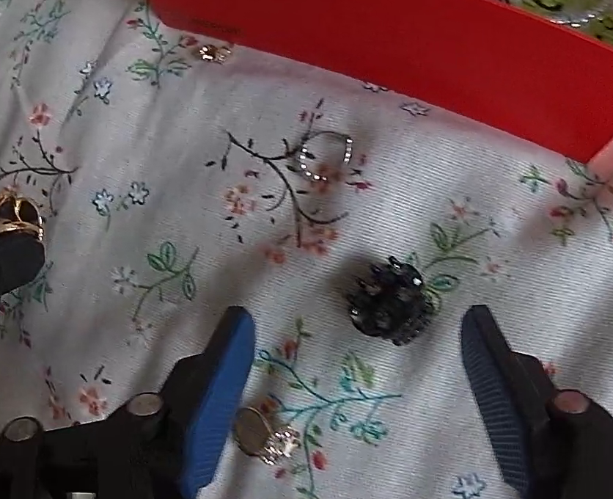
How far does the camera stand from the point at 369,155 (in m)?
0.141

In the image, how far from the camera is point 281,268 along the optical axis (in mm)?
141

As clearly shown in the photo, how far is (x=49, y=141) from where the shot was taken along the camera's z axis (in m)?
0.164

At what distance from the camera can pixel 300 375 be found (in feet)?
0.441

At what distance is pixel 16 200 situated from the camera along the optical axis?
0.137 meters

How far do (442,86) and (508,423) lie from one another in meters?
0.100

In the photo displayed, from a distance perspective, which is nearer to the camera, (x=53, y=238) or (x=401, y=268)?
(x=401, y=268)

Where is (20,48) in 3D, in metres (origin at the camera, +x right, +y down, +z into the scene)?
(-0.150, -0.095, 0.180)

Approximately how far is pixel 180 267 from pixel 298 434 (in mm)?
66

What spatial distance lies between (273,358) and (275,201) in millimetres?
50

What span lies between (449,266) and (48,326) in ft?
0.477

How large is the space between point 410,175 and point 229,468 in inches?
4.33

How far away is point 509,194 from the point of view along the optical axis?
13.2 centimetres

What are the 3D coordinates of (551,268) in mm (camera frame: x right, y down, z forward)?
(74, 7, 123)

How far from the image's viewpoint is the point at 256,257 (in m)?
0.144

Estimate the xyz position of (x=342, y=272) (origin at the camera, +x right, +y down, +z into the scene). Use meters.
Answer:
(0.011, 0.007, 0.137)

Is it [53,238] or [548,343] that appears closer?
[548,343]

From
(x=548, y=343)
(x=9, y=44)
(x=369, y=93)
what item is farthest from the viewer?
(x=9, y=44)

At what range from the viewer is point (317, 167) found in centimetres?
14.4

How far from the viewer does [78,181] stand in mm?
159

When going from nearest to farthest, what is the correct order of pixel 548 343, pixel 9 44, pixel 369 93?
1. pixel 548 343
2. pixel 369 93
3. pixel 9 44

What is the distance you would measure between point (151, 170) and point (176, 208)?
1.9cm

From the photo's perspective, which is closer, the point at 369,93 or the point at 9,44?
the point at 369,93
